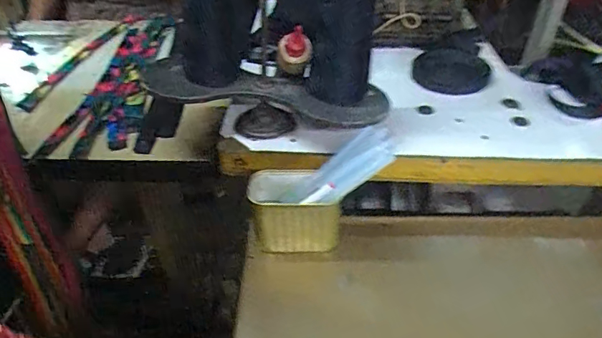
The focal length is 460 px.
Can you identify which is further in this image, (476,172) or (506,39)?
(506,39)

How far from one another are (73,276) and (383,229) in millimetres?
566

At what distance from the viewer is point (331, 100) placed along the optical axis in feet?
1.916

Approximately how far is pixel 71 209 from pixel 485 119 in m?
0.628

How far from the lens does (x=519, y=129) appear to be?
60.7 centimetres

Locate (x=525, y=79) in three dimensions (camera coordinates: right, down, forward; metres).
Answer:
(0.330, -0.131, 0.674)

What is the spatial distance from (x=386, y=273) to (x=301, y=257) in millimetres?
99

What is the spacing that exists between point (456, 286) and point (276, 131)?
0.950 ft

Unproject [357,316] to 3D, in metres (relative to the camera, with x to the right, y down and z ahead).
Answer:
(0.066, 0.173, 0.537)

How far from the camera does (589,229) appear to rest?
0.555 metres

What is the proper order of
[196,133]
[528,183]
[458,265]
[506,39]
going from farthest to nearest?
[506,39], [196,133], [528,183], [458,265]

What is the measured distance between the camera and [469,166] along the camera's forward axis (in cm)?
55.7

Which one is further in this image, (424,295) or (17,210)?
(17,210)

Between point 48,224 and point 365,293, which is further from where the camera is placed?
point 48,224

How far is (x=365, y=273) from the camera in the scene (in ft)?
1.729

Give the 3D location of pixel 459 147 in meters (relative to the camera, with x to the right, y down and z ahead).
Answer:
(0.199, -0.028, 0.578)

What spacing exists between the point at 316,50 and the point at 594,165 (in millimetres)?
364

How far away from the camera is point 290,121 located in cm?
61.1

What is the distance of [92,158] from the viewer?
2.059 feet

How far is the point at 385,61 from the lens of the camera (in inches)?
28.12

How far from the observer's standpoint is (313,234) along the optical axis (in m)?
0.516

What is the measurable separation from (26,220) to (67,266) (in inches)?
5.09

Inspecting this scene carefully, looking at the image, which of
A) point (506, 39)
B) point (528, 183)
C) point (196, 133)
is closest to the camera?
point (528, 183)
